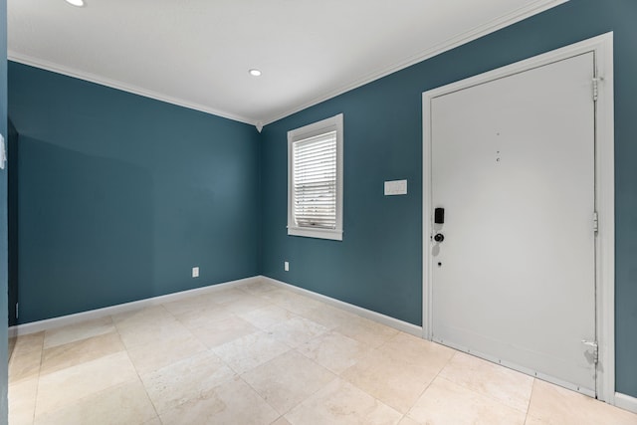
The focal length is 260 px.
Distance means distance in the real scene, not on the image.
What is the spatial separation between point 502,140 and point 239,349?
2.67m

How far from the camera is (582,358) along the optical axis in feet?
5.50

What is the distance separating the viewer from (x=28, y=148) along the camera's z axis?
8.20 ft

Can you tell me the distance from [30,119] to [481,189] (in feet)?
13.6

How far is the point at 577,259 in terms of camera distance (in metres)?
1.69

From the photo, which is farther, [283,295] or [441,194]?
[283,295]

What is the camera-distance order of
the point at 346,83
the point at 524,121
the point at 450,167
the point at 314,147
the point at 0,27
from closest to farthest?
the point at 0,27
the point at 524,121
the point at 450,167
the point at 346,83
the point at 314,147

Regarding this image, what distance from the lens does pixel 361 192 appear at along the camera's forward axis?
2916 mm

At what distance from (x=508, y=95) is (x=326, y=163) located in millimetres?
1932

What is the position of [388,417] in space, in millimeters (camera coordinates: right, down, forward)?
(399, 1166, 1486)

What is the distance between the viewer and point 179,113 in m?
3.46

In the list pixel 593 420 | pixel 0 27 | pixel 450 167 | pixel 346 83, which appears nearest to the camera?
pixel 0 27

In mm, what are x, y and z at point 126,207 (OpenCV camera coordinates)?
(-2244, -58, 3061)

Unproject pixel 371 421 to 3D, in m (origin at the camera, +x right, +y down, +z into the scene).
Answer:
(0.30, 1.16, 1.45)

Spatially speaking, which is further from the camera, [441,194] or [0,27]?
[441,194]

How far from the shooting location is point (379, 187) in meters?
2.74

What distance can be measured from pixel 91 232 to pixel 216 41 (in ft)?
7.86

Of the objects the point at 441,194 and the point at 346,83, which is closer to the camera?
the point at 441,194

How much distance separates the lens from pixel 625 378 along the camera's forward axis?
1.55m

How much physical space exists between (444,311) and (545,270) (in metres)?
0.81

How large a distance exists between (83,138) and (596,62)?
4392 mm

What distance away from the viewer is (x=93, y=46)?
2309 millimetres

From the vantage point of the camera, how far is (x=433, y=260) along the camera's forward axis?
2324 mm
